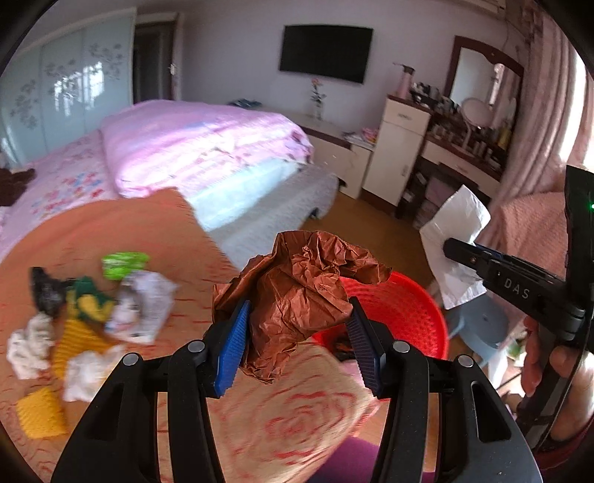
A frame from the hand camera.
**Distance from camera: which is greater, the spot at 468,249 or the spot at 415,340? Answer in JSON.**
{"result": "spot at 415,340"}

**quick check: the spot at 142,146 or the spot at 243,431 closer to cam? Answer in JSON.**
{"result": "spot at 243,431"}

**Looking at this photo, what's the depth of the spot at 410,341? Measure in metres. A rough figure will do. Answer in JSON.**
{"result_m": 0.33}

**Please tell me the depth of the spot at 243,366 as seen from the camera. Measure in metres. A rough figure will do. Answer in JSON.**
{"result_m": 0.11}

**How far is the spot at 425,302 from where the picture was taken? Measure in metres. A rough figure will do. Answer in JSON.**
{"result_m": 0.31}

